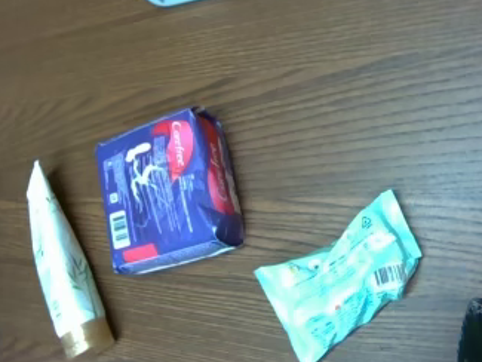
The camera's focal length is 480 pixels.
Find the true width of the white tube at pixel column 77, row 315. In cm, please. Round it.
I'd say 5 cm.

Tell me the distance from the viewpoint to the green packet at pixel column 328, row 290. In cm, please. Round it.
38 cm or so.

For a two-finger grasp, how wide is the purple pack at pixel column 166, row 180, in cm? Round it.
About 13 cm across.

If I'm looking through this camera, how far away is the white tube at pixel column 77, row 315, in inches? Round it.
19 in from the camera.

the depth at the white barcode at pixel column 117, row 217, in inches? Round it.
Depth: 18 in.

